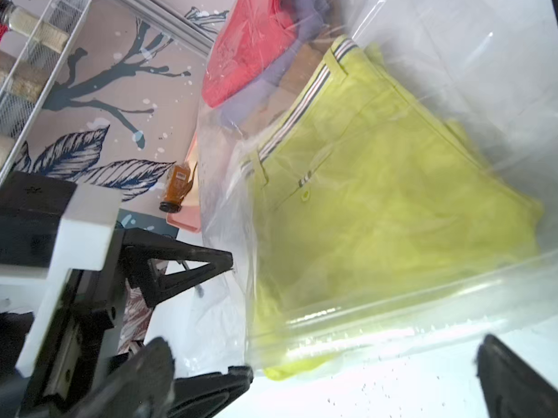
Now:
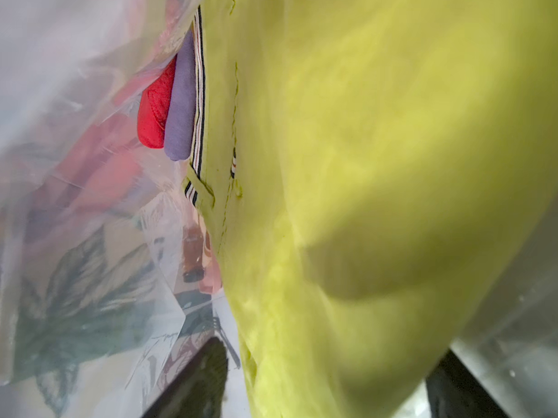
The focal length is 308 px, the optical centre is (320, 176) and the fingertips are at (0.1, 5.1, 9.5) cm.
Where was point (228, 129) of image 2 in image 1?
[309, 158]
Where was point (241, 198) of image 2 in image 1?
[305, 204]
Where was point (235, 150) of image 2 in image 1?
[310, 174]
